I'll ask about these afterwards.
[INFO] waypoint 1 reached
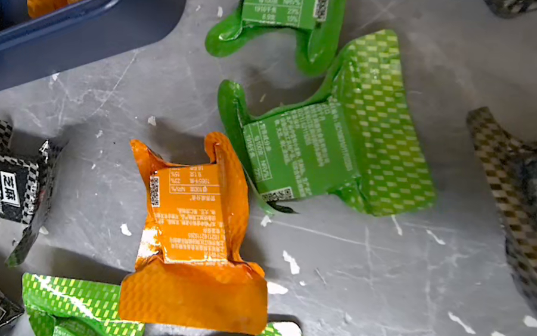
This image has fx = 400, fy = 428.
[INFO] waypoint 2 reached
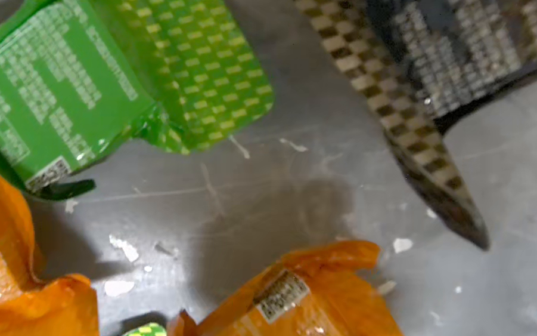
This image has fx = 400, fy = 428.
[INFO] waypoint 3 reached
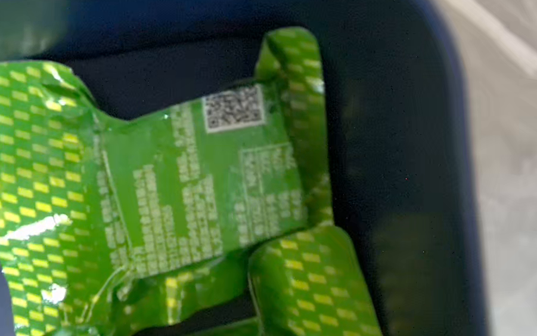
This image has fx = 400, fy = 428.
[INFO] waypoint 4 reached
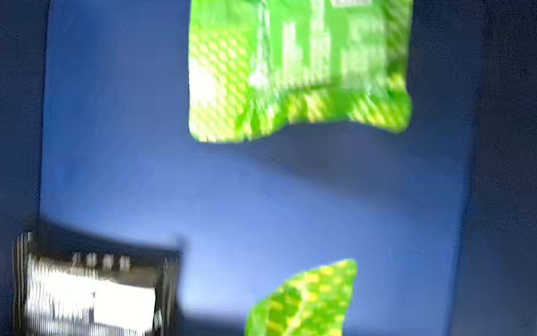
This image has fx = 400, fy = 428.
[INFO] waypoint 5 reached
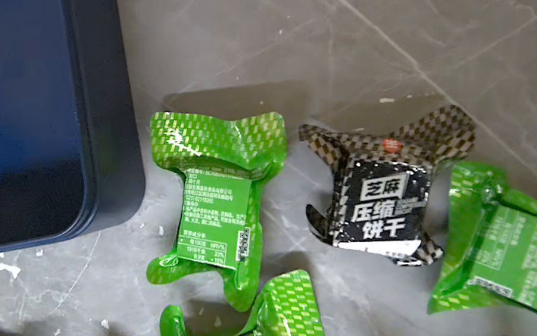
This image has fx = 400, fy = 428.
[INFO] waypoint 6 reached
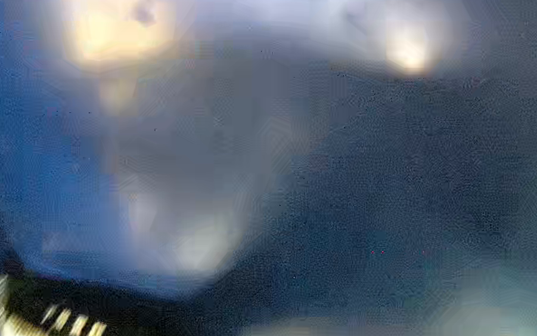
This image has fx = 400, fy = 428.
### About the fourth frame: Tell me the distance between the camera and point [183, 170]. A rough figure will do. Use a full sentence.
The distance between the camera and point [183, 170] comes out to 18 cm.

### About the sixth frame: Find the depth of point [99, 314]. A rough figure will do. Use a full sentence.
The distance between the camera and point [99, 314] comes out to 12 cm.

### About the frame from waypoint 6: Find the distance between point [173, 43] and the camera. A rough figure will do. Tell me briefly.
Along the camera's viewing axis, point [173, 43] is 8 cm out.

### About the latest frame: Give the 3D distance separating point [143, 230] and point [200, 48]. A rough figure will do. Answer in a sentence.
The segment joining point [143, 230] and point [200, 48] has a length of 5 cm.

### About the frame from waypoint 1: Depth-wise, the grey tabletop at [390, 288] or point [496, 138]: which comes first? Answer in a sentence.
Comparing the grey tabletop at [390, 288] and point [496, 138], the smaller distance from the camera belongs to point [496, 138].

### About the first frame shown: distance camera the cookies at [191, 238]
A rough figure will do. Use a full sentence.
The distance between the camera and the cookies at [191, 238] comes out to 18 cm.

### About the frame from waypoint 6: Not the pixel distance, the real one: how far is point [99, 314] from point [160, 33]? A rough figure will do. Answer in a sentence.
Taking depth into account, point [99, 314] and point [160, 33] are 8 cm apart.

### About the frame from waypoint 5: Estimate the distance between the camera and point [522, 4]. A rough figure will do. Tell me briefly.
The range from the camera to point [522, 4] is 21 cm.

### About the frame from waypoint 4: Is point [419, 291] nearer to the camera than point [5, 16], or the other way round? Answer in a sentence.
Comparing point [5, 16] with point [419, 291], the nearer to the camera is point [5, 16].

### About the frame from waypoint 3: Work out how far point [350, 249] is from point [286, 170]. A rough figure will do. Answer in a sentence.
Taking depth into account, point [350, 249] and point [286, 170] are 2 cm apart.

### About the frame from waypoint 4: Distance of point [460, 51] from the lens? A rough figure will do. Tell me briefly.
From the lens, point [460, 51] is about 18 cm away.

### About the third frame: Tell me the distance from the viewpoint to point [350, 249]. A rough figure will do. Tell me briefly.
From the lens, point [350, 249] is about 10 cm away.

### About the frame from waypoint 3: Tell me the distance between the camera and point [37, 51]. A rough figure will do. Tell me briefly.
Point [37, 51] has a depth from the camera of 8 cm.

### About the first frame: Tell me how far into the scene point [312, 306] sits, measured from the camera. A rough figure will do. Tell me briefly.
Along the camera's viewing axis, point [312, 306] is 20 cm out.

